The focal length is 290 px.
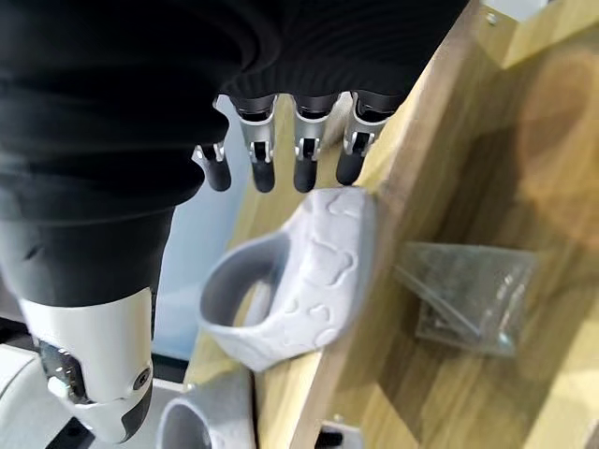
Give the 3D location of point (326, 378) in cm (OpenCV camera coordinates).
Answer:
(1.8, 6.1, 13.0)

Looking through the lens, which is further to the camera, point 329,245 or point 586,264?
point 586,264

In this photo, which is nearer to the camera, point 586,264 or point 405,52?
point 405,52

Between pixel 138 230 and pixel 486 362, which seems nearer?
pixel 138 230

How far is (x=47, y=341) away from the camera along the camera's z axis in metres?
0.077

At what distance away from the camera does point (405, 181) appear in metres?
0.134

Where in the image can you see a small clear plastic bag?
(467, 294)

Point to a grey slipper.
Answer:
(281,290)

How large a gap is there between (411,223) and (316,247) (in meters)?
0.297

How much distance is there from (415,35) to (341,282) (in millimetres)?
85

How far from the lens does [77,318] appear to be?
74mm

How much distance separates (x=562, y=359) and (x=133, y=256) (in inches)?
10.88

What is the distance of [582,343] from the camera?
195mm

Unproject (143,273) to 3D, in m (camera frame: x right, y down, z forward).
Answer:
(-0.038, 0.009, 0.079)

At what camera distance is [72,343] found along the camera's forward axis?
0.255 feet

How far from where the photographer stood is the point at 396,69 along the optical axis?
71 mm

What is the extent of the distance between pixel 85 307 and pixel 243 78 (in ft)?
0.222

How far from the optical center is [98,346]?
0.265ft

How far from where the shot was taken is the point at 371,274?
0.124m
